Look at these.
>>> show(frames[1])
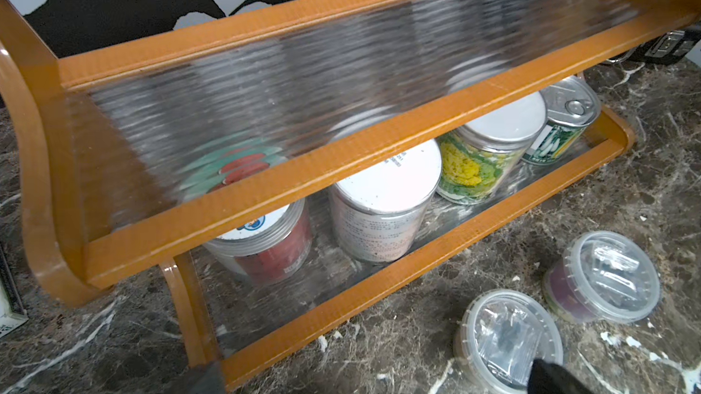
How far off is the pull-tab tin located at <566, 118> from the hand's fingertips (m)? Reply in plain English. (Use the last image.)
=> My estimate: 0.314 meters.
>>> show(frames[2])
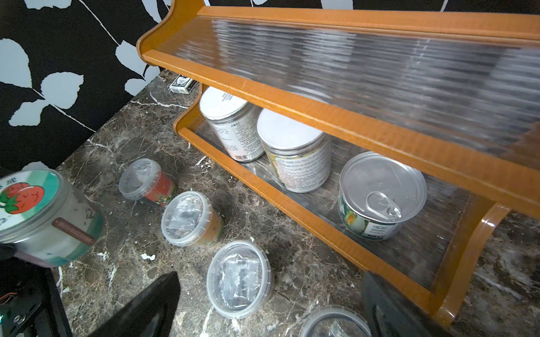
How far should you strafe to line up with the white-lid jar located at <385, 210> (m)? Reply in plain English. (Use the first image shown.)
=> Maybe 0.006 meters right.
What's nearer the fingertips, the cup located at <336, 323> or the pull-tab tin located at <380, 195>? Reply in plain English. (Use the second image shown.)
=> The closer one is the cup.
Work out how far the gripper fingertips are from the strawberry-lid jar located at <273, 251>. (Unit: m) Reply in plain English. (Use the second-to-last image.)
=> Approximately 0.153 meters.
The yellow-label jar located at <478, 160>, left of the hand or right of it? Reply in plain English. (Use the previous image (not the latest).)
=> Pretty sure it's right.
